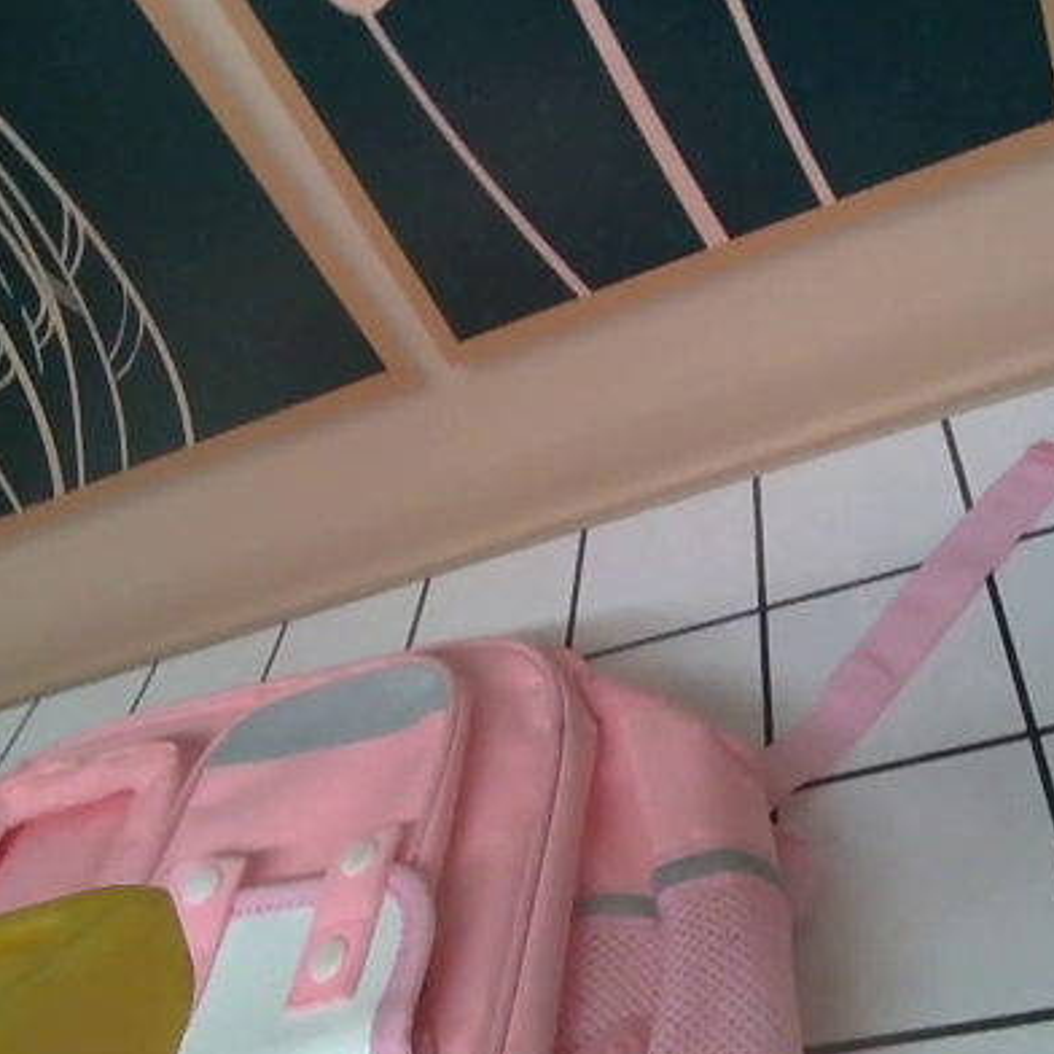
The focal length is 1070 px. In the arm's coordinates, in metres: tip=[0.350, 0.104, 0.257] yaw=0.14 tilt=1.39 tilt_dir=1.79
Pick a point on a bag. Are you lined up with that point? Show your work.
Bag: pixel (482, 885)
Where the gripper would land, going straight down: below the image
Offset right in the image ≈ -0.135 m
Offset up in the image ≈ 0.139 m
Image right, in the arm's axes = (cos(yaw), sin(yaw)) = (cos(0.14), sin(0.14)) = (0.990, 0.140)
Image up, in the arm's axes = (-sin(yaw), cos(yaw)) = (-0.140, 0.990)
Move = offset right × image right + offset up × image up = -0.135 × (0.990, 0.140) + 0.139 × (-0.140, 0.990) = (-0.153, 0.119) m
New position = tip + move = (0.350, 0.104) + (-0.153, 0.119) = (0.197, 0.223) m
Length of the move = √((-0.153)² + 0.119²) = 0.194 m
Lined up (within 0.02 m)? 0.194 ≥ 0.02, so no
